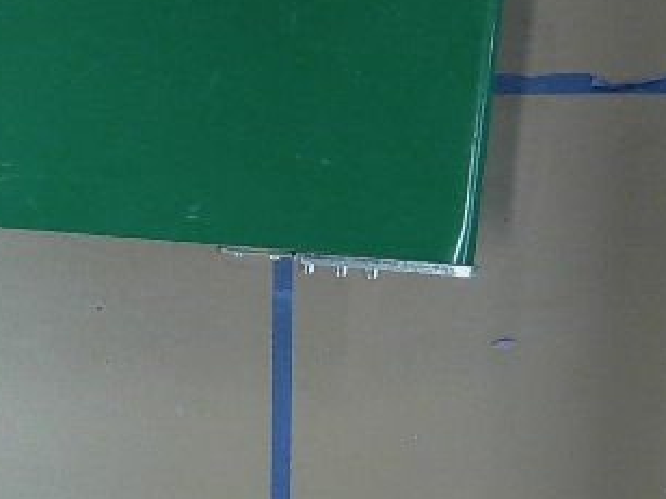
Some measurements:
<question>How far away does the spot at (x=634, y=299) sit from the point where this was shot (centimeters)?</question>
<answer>About 53.5 cm.</answer>
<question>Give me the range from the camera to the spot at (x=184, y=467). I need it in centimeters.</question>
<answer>50.6 cm, roughly.</answer>
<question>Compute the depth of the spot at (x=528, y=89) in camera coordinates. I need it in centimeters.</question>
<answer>51.5 cm or so.</answer>
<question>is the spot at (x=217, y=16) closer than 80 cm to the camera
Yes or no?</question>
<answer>yes</answer>
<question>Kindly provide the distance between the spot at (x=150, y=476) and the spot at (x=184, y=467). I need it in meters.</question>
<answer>About 0.018 m, straight-line.</answer>
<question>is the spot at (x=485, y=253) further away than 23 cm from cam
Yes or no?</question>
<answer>yes</answer>
